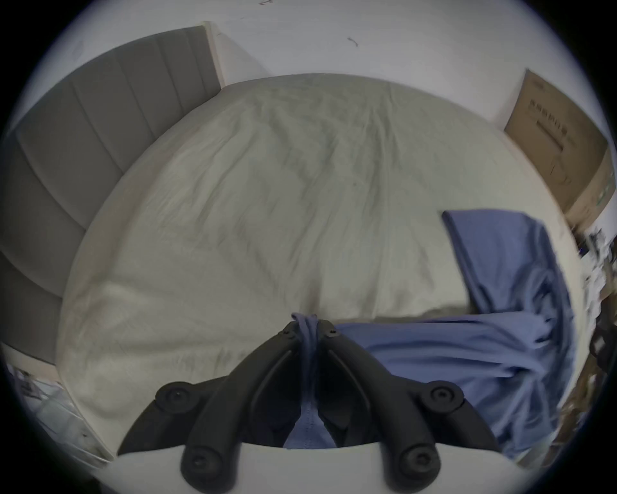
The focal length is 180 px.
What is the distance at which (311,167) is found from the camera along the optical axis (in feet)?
0.642

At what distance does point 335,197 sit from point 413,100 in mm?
512

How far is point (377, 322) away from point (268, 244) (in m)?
0.105

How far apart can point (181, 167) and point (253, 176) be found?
143 mm

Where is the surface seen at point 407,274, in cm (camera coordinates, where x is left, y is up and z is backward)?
(-8.1, -2.2, -13.5)

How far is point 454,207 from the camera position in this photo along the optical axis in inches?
6.61

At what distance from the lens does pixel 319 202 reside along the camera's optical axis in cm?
17.0

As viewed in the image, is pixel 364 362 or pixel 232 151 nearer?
pixel 364 362

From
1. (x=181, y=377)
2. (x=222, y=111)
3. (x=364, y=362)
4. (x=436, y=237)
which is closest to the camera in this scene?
(x=364, y=362)

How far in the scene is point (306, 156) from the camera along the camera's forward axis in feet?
0.678

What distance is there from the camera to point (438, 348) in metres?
0.107

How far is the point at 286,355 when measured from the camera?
0.073 meters

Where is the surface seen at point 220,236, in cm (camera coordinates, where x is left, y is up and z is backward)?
(8.2, 1.0, -15.6)

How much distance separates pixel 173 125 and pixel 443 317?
732mm

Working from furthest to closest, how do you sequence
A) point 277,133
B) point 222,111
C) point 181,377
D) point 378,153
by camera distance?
point 222,111 > point 277,133 > point 378,153 > point 181,377

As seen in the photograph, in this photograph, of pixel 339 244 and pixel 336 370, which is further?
pixel 339 244

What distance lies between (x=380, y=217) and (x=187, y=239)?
189 millimetres

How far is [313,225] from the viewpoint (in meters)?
0.158

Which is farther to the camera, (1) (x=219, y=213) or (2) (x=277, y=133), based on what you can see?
(2) (x=277, y=133)

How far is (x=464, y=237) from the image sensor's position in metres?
0.143

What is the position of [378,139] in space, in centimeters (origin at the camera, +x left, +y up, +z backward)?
(-10.2, 16.0, -22.8)

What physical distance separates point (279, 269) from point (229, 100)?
552 millimetres

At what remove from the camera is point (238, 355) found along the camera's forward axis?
11.0 centimetres
